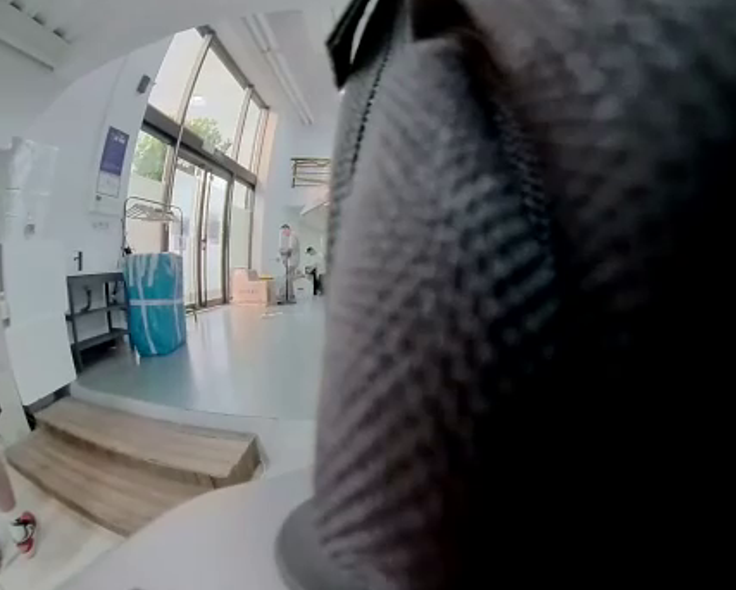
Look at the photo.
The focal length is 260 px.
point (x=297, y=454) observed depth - 1.34 m.
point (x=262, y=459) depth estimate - 1.35 m.
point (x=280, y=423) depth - 1.36 m.
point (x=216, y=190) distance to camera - 4.63 m.
